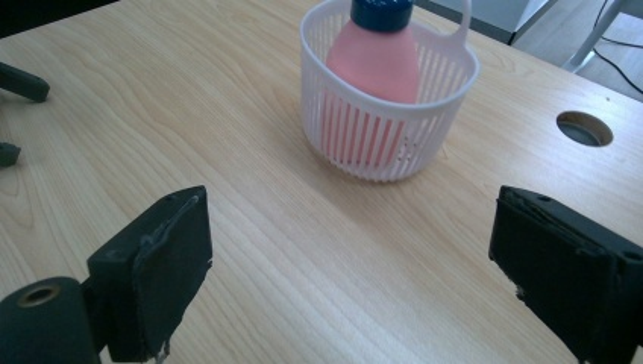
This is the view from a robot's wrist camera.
Estimate the distance between the camera and point (369, 106).
A. 37.5 cm
B. 134.0 cm
C. 70.9 cm
D. 19.9 cm
D
Estimate the distance between the camera and point (399, 267).
A. 15.5 cm
B. 33.9 cm
C. 50.2 cm
D. 22.9 cm
D
Estimate the distance between the camera and point (223, 25).
A. 27.6 cm
B. 42.3 cm
B
Estimate the distance between the camera and point (97, 203).
A. 25.9 cm
B. 45.0 cm
A
Estimate the distance between the camera and point (255, 153).
A. 29.0 cm
B. 51.2 cm
A
Estimate the distance between the camera and point (267, 182).
A. 54.5 cm
B. 13.5 cm
C. 27.2 cm
C
